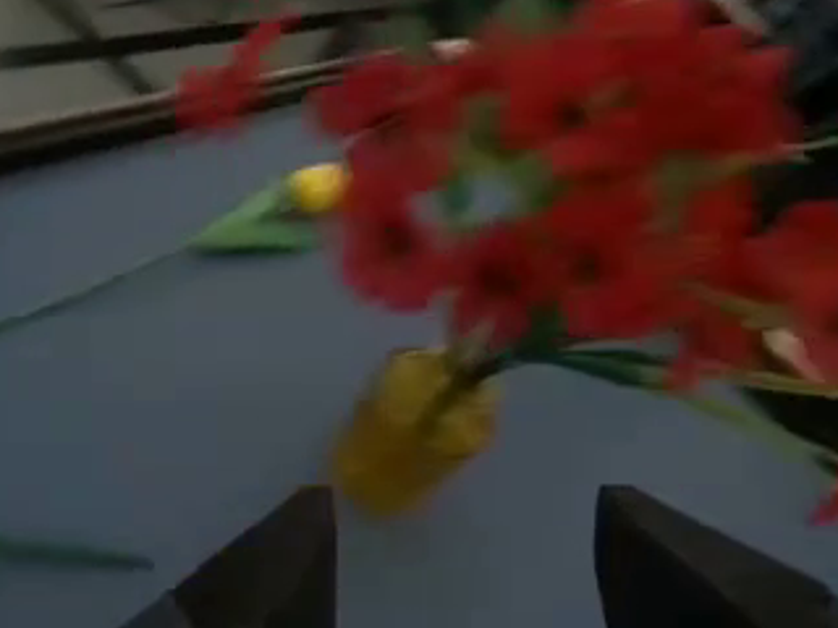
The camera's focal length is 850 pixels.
<question>How wide does the hand have to open to take the vase? Tell me briefly.</question>
<answer>Around 6.4 cm across.</answer>
<question>Depth reading at the vase? Tell me briefly.</question>
<answer>About 44.5 cm.</answer>
